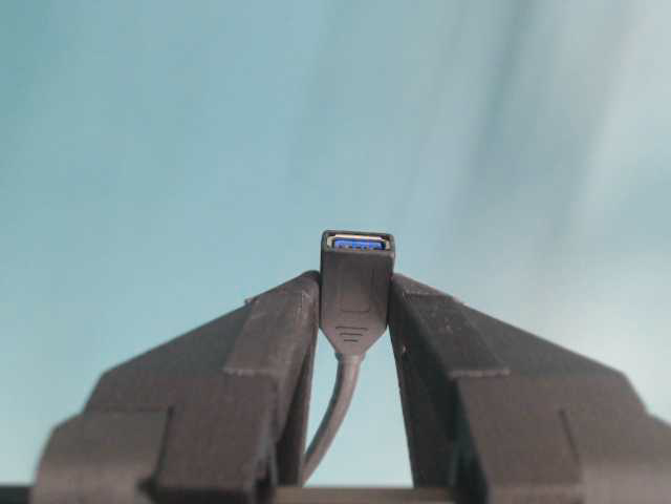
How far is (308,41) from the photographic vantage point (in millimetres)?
344

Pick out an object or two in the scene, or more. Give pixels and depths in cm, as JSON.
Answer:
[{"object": "socket", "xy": [356, 279], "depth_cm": 15.6}]

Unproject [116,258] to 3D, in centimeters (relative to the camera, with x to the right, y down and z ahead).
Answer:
(-10.1, 0.5, 32.8)

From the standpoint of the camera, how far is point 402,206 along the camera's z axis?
36.7cm

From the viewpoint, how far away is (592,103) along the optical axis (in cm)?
39.3

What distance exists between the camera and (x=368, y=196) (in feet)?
1.18

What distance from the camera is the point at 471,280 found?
0.38 m

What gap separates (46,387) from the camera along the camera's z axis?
1.059 ft

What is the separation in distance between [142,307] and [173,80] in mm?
113

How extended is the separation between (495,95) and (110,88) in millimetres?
207

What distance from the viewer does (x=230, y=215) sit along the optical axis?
341mm

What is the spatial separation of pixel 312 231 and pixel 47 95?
145 millimetres

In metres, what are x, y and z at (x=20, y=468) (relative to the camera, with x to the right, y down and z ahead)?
(-0.147, 0.107, 0.323)

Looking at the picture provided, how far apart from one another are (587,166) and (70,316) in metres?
0.30

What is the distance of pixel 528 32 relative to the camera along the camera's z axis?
0.38 m
